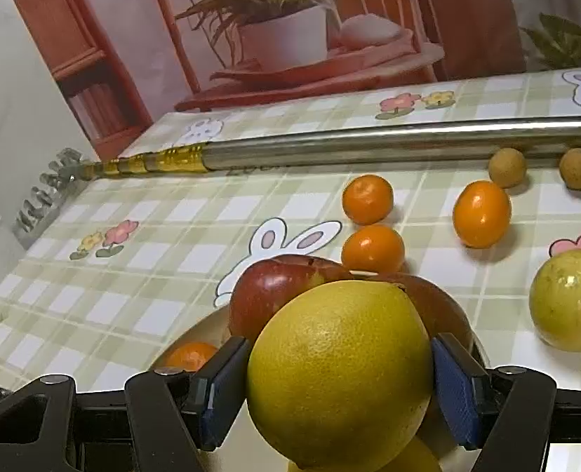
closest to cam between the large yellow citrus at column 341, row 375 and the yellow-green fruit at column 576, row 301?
The large yellow citrus.
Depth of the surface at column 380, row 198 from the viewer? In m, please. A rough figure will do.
About 0.36 m.
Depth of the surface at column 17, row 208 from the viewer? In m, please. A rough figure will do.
About 1.47 m.
